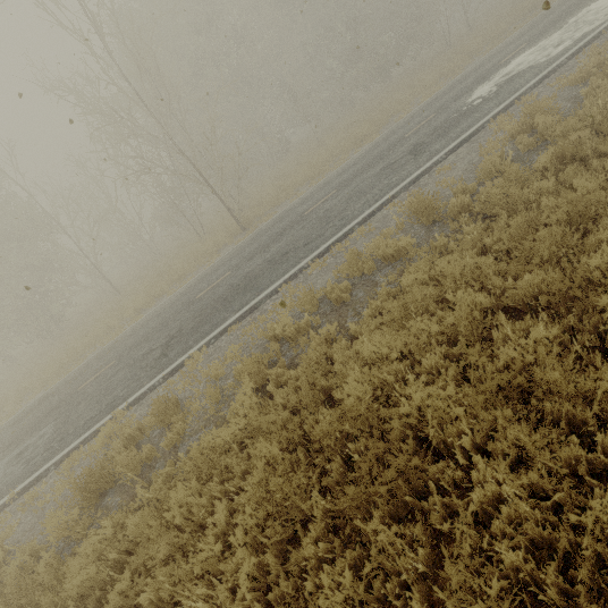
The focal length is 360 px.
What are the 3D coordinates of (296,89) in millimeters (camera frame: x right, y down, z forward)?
(-551, -15392, 26593)

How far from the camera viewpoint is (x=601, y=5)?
525 inches

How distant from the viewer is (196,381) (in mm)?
8273

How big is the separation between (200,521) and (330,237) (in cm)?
766

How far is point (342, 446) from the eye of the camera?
4549 millimetres

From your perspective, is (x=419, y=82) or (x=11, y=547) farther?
(x=419, y=82)

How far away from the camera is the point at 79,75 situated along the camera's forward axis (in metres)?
19.2

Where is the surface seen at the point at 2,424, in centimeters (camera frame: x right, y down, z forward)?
(-1240, 499, 1458)

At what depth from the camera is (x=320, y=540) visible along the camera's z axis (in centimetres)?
380

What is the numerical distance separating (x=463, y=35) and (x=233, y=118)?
18401 mm

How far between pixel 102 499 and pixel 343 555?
5.28 m

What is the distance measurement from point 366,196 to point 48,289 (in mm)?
23906

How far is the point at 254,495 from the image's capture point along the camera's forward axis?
14.8ft

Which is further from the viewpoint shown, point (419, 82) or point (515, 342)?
point (419, 82)

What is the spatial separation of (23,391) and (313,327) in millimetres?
18096

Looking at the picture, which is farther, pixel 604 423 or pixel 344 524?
pixel 344 524

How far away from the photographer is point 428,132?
1292 centimetres

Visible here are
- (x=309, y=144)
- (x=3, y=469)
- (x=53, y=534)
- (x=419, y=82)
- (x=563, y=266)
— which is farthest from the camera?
(x=309, y=144)

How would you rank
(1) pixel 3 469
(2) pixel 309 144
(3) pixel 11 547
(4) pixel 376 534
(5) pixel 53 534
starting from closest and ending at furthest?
(4) pixel 376 534, (5) pixel 53 534, (3) pixel 11 547, (1) pixel 3 469, (2) pixel 309 144

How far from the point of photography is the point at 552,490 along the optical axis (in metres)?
3.09

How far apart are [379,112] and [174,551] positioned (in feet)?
79.3

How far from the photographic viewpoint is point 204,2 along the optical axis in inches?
1087
